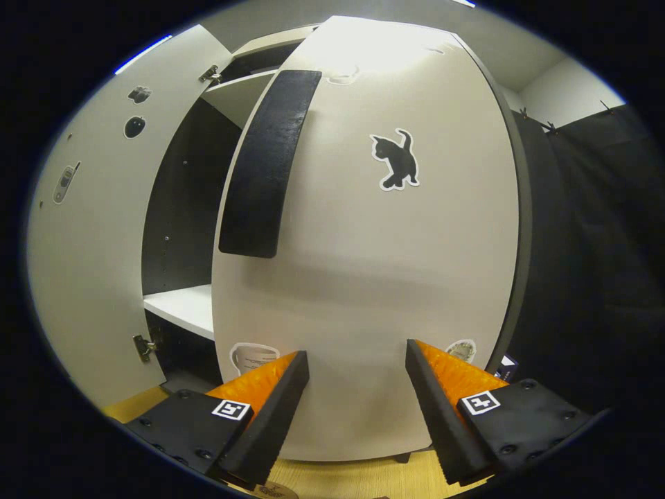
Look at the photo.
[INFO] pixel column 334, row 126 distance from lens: 0.161 meters.
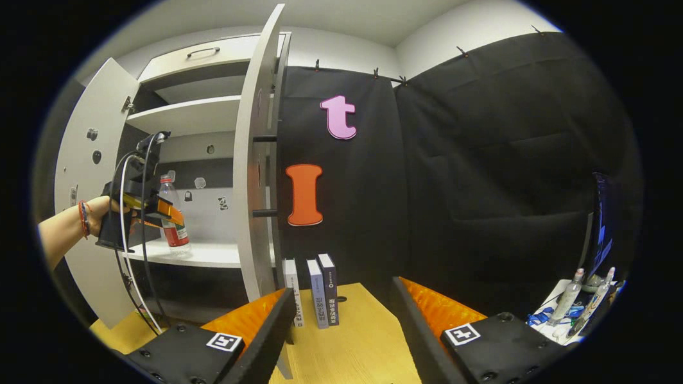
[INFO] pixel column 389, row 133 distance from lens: 1.158 meters.
